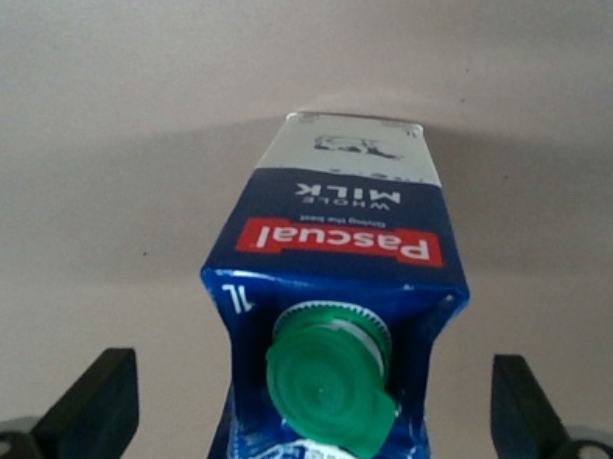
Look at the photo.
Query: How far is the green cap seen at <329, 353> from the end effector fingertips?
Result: 30 mm
